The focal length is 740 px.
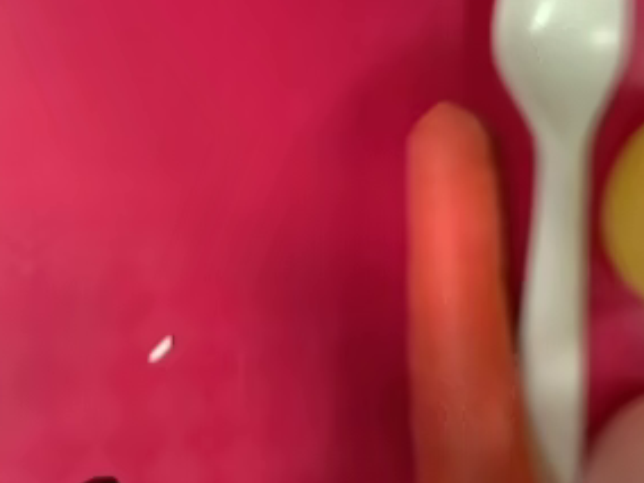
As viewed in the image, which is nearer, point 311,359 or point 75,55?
point 75,55

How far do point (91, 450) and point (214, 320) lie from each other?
0.132 feet

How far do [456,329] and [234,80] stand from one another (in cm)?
7.4

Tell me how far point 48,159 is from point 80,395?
2.07 inches

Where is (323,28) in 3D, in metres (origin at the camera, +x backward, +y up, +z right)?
(-0.166, 0.047, 0.001)

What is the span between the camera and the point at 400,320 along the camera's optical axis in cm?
18.4

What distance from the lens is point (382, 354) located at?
0.607 ft

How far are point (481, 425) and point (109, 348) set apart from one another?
0.282ft

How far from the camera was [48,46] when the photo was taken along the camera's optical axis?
158 mm

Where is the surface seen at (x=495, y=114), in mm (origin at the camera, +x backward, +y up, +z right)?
(-177, 31, 43)

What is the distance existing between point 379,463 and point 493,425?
37 millimetres

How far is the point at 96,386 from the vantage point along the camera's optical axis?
174 mm

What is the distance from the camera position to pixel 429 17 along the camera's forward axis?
17.0cm

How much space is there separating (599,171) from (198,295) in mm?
105

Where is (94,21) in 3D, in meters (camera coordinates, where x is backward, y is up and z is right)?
(-0.159, 0.045, -0.045)

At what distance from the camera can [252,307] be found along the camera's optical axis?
0.18 metres

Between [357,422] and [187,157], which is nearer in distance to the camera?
[187,157]

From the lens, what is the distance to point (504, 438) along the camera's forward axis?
6.64 inches

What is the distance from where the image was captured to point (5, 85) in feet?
0.52

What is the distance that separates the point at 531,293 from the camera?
18.1 centimetres
